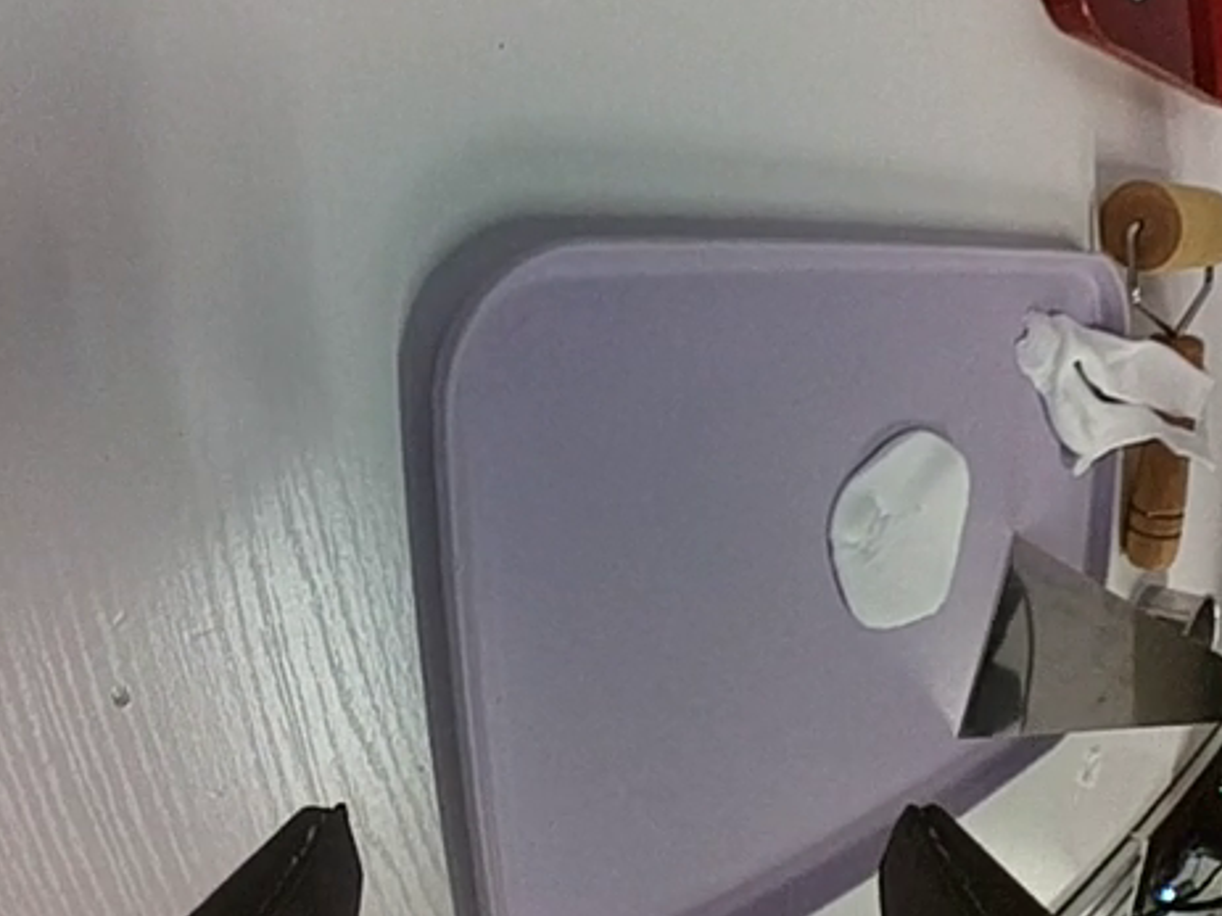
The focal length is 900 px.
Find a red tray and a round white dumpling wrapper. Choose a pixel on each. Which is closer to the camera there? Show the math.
Red tray: pixel (1202, 40), depth ≈ 42.2 cm
Round white dumpling wrapper: pixel (901, 529), depth ≈ 28.1 cm
Comparison: 28.1 < 42.2
Closer to the camera: round white dumpling wrapper
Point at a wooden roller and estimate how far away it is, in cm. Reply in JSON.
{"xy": [1170, 225], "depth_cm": 32.6}
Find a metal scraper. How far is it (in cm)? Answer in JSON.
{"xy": [1104, 661], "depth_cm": 31.0}
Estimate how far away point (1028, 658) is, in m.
0.324
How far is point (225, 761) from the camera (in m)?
0.169
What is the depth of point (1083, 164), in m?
0.342
